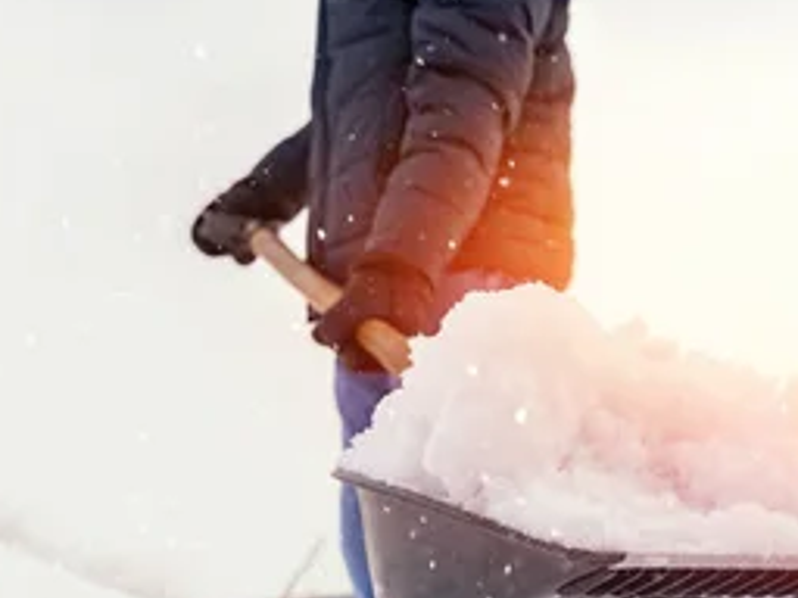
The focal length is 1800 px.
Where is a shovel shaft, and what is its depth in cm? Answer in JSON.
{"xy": [328, 297], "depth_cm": 165.2}
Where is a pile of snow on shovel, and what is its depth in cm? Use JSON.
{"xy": [724, 456], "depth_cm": 117.6}
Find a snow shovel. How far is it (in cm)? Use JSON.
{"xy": [643, 590], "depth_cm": 120.7}
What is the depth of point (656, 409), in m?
1.186
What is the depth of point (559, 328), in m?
1.179
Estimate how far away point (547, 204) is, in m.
1.673
